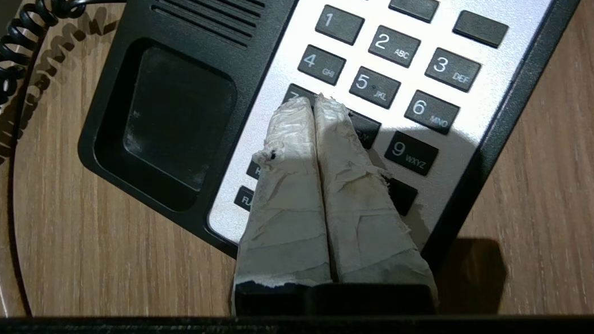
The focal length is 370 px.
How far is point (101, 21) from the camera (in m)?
0.192
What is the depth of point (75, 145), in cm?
19.4
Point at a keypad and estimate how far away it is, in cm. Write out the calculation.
Position in the image: (431, 111)
Edge pixels: (410, 102), (453, 121)
Apparent span = sqrt((453 - 410)^2 + (121 - 102)^2) = 47 px
True span: about 1.5 cm
Depth = focal length * true span / apparent span = 370 * 1.5 / 47 = 11.8 cm
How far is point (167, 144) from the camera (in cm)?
16.0
